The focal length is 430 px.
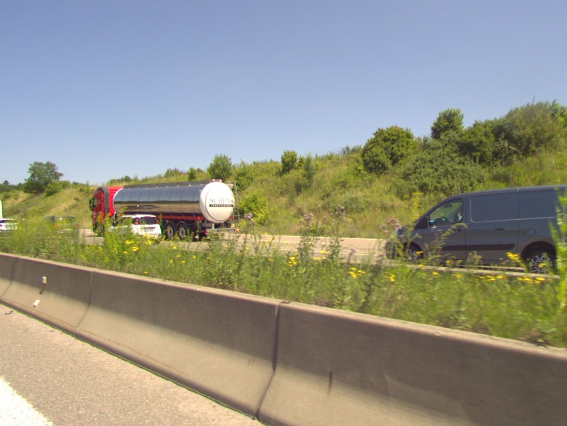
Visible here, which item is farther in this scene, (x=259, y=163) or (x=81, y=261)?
(x=259, y=163)

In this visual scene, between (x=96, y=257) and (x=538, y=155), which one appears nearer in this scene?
(x=96, y=257)

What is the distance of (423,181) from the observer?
30509mm

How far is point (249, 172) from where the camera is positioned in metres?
48.2

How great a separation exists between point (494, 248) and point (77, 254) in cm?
825

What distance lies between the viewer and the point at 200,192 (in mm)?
23959

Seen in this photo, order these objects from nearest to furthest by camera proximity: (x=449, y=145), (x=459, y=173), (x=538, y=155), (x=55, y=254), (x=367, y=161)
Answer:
(x=55, y=254) → (x=538, y=155) → (x=459, y=173) → (x=449, y=145) → (x=367, y=161)

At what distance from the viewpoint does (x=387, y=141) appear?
3744cm

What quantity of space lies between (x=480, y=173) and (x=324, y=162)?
1875 centimetres

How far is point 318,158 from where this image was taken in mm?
46679

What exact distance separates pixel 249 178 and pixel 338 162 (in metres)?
10.6

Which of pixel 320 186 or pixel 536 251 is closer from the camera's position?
pixel 536 251

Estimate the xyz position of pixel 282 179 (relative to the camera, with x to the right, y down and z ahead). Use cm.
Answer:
(-3, -323, 4309)

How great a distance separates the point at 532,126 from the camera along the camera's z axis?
29072 mm

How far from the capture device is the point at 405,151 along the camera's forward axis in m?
35.9

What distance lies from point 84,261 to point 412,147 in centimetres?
3311

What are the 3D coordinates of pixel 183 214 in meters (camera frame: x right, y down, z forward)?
(-5.83, 0.08, 25.91)

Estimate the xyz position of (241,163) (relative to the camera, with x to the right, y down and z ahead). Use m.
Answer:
(-4.55, -5.28, 48.43)

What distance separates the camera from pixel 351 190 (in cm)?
3553

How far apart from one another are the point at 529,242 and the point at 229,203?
1795 centimetres

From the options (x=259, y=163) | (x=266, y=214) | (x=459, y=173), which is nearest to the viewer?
(x=459, y=173)

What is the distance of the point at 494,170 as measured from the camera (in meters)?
28.5

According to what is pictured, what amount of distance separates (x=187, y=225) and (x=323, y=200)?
568 inches
